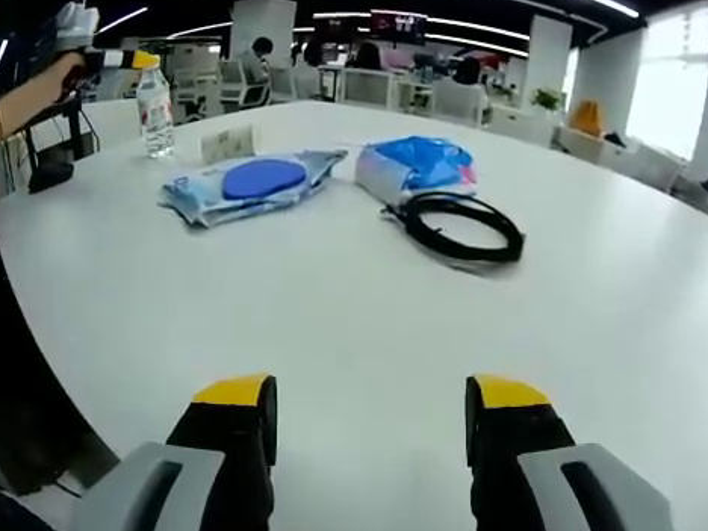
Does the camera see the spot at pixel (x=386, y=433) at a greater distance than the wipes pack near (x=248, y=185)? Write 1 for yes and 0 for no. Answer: 0
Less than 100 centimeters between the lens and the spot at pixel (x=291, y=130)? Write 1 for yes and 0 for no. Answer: 1
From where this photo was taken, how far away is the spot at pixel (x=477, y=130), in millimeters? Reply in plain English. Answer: The camera is separated from the spot at pixel (x=477, y=130) by 953 millimeters.
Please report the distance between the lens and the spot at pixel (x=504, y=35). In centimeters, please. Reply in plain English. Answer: The distance from the camera to the spot at pixel (x=504, y=35) is 442.5 centimeters.
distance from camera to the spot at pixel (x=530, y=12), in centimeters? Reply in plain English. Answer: The camera sees the spot at pixel (x=530, y=12) at a depth of 394.2 centimeters.
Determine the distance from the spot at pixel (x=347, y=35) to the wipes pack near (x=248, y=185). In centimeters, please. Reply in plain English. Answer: From the spot at pixel (x=347, y=35) to the wipes pack near (x=248, y=185) it is 391.3 centimeters.
